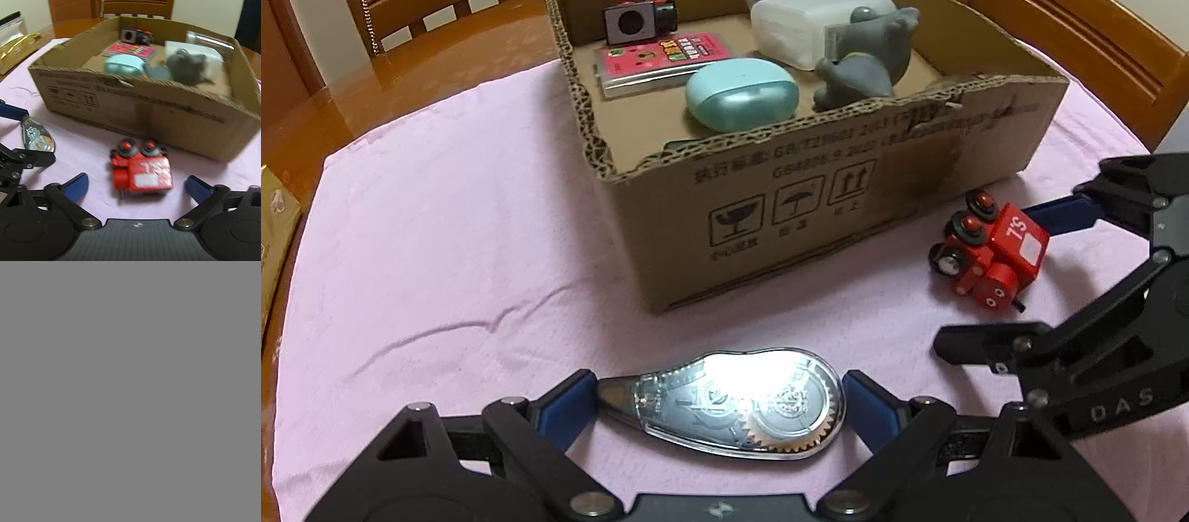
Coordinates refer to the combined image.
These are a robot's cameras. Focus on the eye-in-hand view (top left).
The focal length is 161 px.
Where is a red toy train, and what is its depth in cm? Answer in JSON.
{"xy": [142, 170], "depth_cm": 13.0}
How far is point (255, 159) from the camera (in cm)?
16.4
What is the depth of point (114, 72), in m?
0.20
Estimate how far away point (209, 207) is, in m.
0.07
